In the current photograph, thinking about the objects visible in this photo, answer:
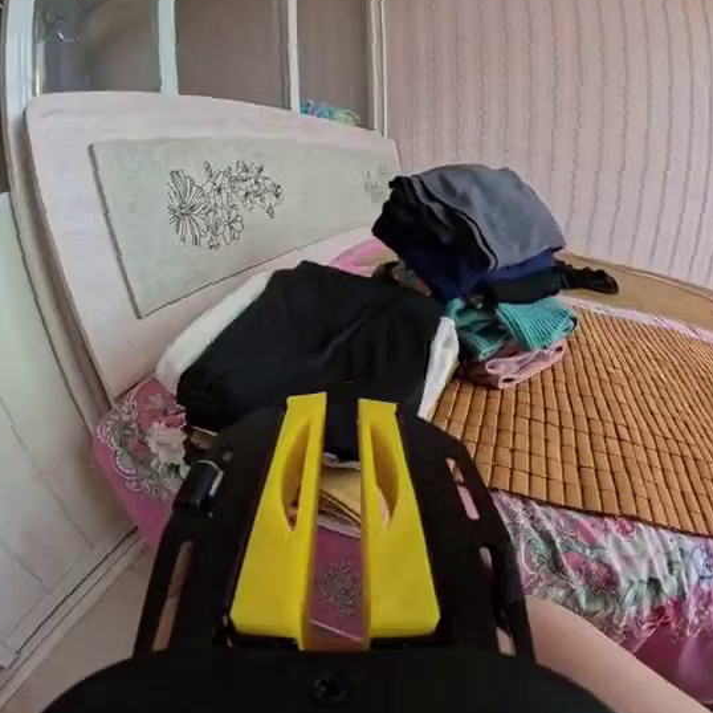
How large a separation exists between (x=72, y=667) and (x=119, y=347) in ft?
2.87

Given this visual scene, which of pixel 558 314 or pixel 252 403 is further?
pixel 558 314

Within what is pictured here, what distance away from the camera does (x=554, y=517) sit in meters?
0.41

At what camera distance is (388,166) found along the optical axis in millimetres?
2018

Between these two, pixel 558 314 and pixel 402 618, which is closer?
pixel 402 618

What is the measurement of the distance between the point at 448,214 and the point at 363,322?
288mm

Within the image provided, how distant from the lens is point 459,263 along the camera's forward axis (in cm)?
61.6

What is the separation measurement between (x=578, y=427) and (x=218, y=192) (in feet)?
3.23

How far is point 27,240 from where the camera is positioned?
55.7cm

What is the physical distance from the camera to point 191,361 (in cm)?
45.0

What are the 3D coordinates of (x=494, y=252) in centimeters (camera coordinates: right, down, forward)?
(23.5, -18.0, 60.2)

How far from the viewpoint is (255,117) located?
39.95 inches

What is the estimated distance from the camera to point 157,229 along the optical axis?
29.28 inches

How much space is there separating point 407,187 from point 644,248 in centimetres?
206.4

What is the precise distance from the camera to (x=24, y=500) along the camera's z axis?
0.64 meters

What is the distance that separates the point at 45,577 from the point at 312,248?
1.35 meters

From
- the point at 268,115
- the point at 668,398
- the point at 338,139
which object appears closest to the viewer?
the point at 668,398

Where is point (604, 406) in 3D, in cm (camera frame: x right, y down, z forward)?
(47.0, 8.3, 60.8)

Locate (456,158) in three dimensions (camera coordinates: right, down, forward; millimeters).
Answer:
(617, -1235, 2102)

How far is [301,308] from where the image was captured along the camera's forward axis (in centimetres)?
53.9

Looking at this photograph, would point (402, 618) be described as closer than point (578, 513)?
Yes

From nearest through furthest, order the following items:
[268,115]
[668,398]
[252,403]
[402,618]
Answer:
[402,618] < [252,403] < [668,398] < [268,115]

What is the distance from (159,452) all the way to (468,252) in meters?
0.63
